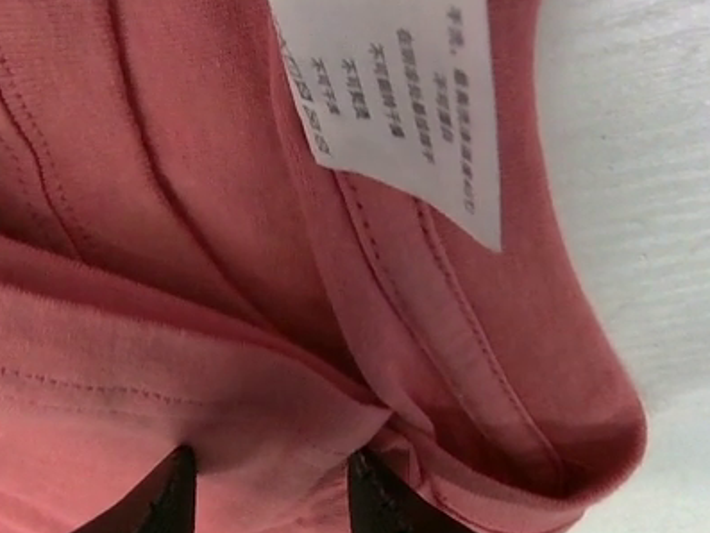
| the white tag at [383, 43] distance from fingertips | 9.6 cm. |
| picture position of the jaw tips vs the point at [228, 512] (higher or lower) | Higher. |
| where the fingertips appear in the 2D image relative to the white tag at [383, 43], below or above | Below. |
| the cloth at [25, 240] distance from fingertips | 6.4 cm. |
